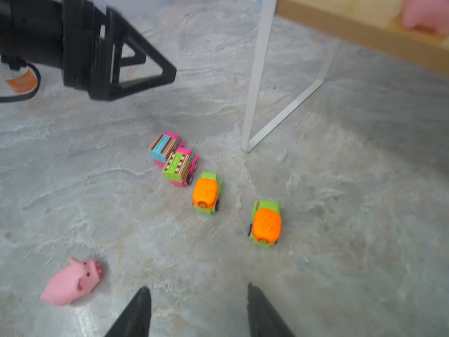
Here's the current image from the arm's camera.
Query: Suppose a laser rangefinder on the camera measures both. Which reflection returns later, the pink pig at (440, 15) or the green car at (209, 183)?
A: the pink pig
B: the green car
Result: B: the green car
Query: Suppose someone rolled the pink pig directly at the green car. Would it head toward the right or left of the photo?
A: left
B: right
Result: A: left
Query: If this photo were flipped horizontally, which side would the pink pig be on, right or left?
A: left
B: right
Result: A: left
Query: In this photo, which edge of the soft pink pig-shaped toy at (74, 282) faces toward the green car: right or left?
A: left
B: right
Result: B: right
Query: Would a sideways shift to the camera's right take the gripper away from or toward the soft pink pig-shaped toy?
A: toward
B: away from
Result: B: away from
